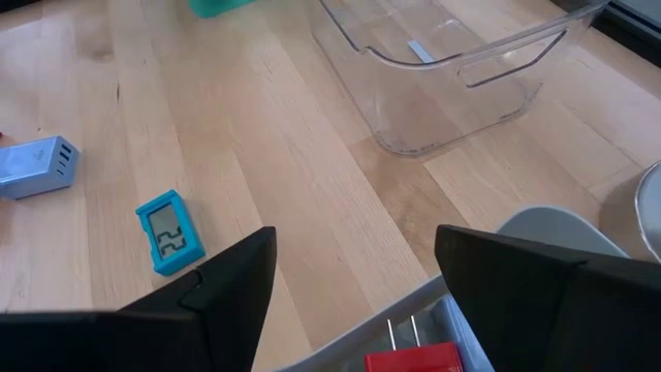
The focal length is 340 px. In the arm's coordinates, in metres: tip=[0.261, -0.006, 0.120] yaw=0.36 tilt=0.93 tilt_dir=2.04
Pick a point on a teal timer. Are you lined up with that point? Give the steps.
Teal timer: pixel (169, 231)
Going straight down, the gripper lands at: (374, 319)
Error right in the picture ≈ -0.156 m
Error up in the picture ≈ 0.065 m
Picture right, in the arm's axes = (cos(yaw), sin(yaw)) = (cos(0.36), sin(0.36)) = (0.936, 0.352)
Picture up, in the arm's axes = (-sin(yaw), cos(yaw)) = (-0.352, 0.936)
Move = error right * picture right + error up * picture up = -0.156 * (0.936, 0.352) + 0.065 * (-0.352, 0.936) = (-0.169, 0.006) m
New position = tip + move = (0.261, -0.006) + (-0.169, 0.006) = (0.092, 0.000) m
Distance to move = sqrt((-0.169)^2 + 0.006^2) = 0.169 m
Lined up (within 0.02 m)? 0.169 >= 0.02, so no
